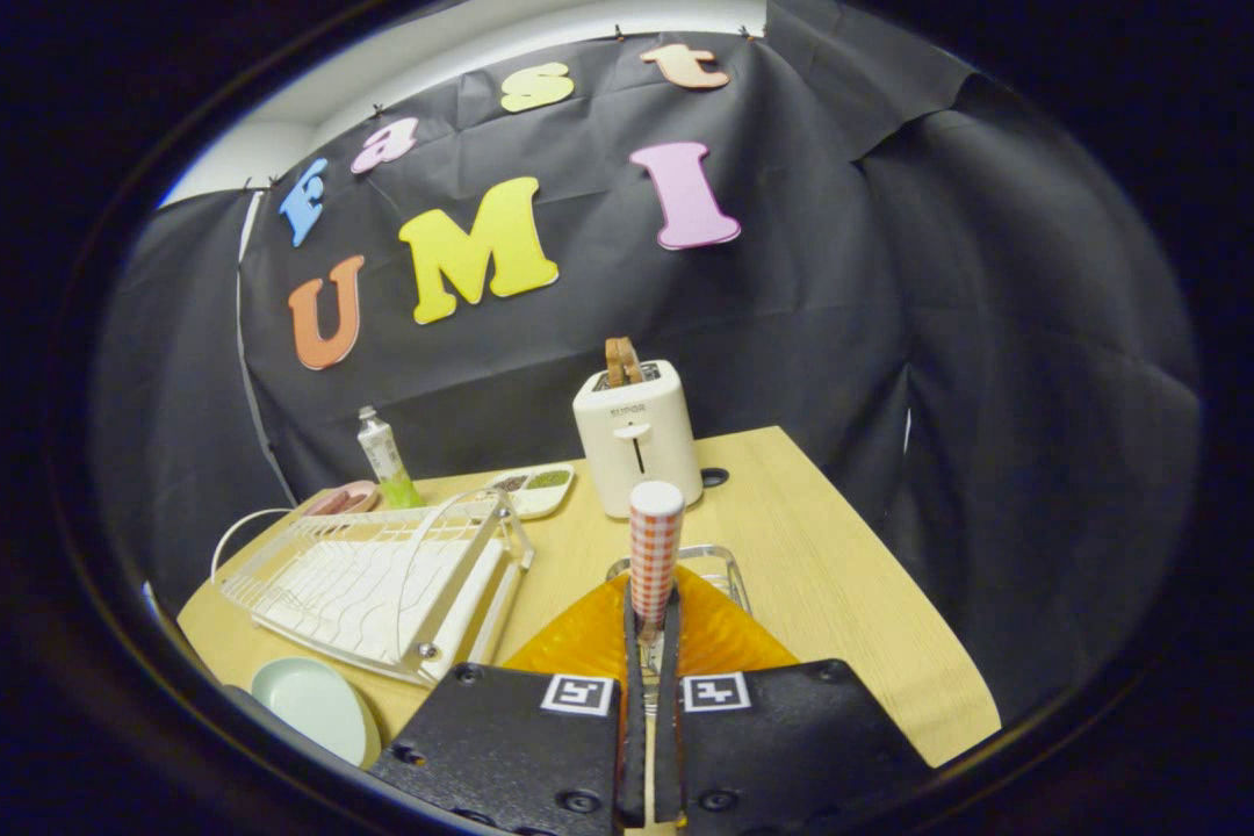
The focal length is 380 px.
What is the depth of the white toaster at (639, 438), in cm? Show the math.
Physical span ≈ 12.1 cm
Endpoints: (584, 450), (690, 428)
Apparent span = √((690 - 584)² + (450 - 428)²) = 108 px
Depth = focal length · physical span / apparent span = 380 · 12.1 / 108 = 42.6 cm
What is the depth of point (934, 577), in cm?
61.4
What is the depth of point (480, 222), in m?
0.62
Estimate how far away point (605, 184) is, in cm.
61.2
